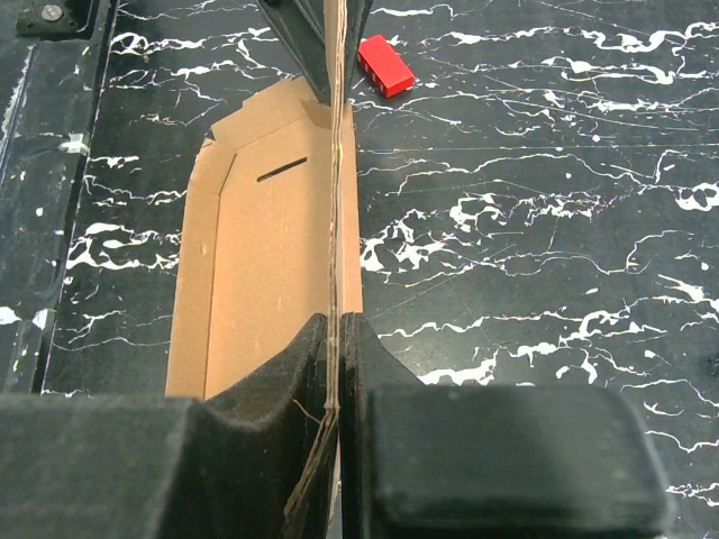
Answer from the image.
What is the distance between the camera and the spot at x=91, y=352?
0.324 metres.
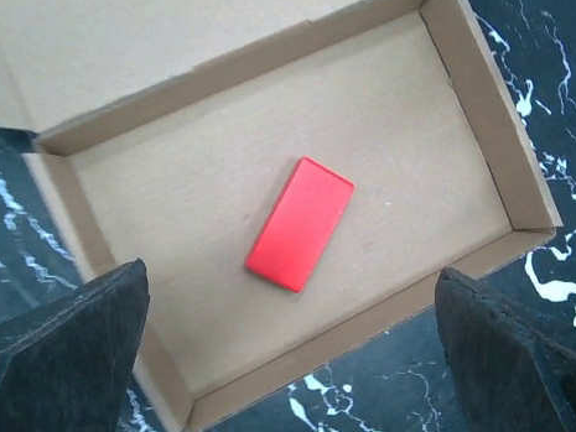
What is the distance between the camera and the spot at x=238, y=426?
0.235 metres.
